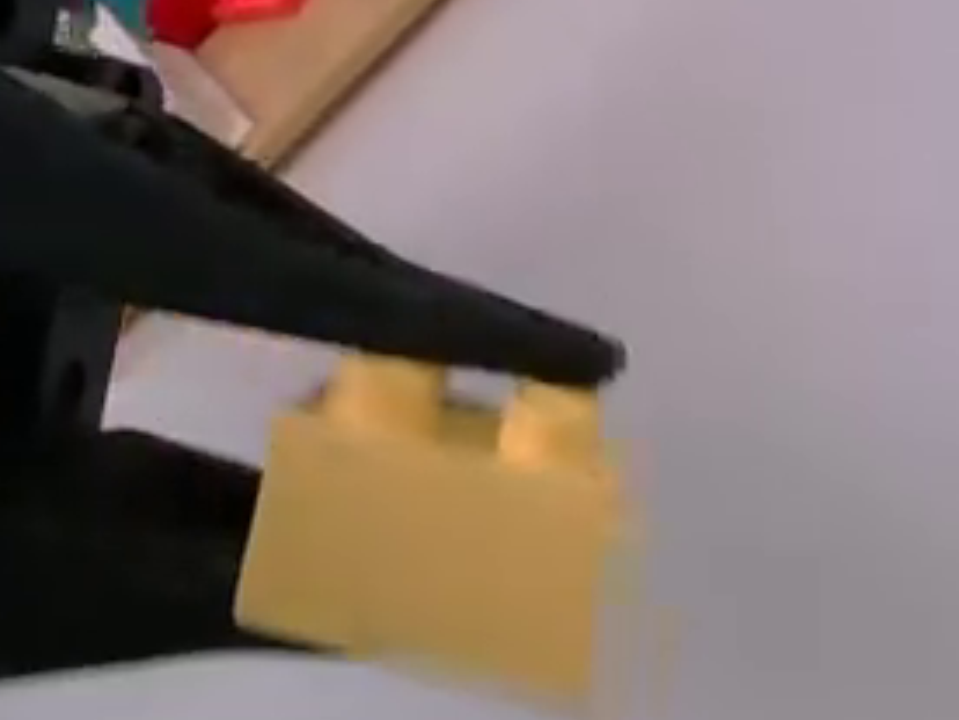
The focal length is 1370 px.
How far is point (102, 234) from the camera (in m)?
0.133
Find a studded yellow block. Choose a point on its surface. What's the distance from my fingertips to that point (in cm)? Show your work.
Where the fingertips would meet: at (445, 676), depth ≈ 9.5 cm
Studded yellow block: at (436, 533), depth ≈ 12.1 cm
Ahead = object depth - fingertip depth = 12.1 - 9.5 = 2.6 cm
Right of the fingertips ≈ -0.1 cm
Down from the fingertips ≈ -0.3 cm
Total distance = √(ahead² + right² + down²) = √(2.6² + (-0.1)² + (-0.3)²) = 2.6 cm
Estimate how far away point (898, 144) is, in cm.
29.5
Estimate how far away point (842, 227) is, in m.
0.294
